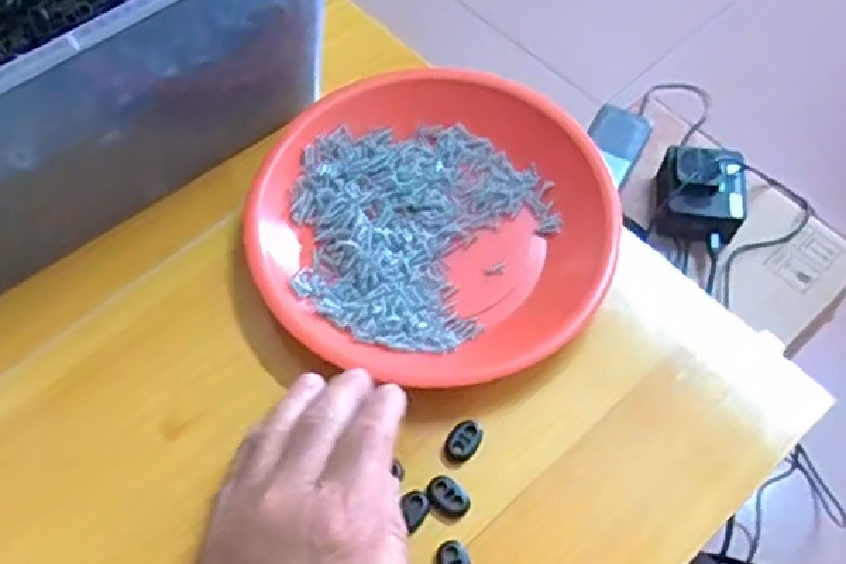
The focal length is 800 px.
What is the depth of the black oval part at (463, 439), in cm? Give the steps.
Endpoints: (477, 422), (449, 461)
Actual span ≈ 2.3 cm
Span in pixels = √((477 - 449)² + (461 - 422)²) = 48 px
Depth = focal length × actual span / span in pixels = 800 × 2.3 / 48 = 38.3 cm
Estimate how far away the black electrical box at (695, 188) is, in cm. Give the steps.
Endpoints: (700, 147), (700, 242)
Actual span ≈ 8.9 cm
Span in pixels = 242 - 147 = 95 px
Depth = focal length × actual span / span in pixels = 800 × 8.9 / 95 = 74.9 cm
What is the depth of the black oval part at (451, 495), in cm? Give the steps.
Endpoints: (429, 482), (467, 512)
Actual span ≈ 2.3 cm
Span in pixels = √((467 - 429)² + (512 - 482)²) = 48 px
Depth = focal length × actual span / span in pixels = 800 × 2.3 / 48 = 38.3 cm
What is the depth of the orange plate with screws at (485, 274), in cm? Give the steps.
Endpoints: (243, 227), (620, 227)
Actual span ≈ 20.5 cm
Span in pixels = 620 - 243 = 377 px
Depth = focal length × actual span / span in pixels = 800 × 20.5 / 377 = 43.5 cm
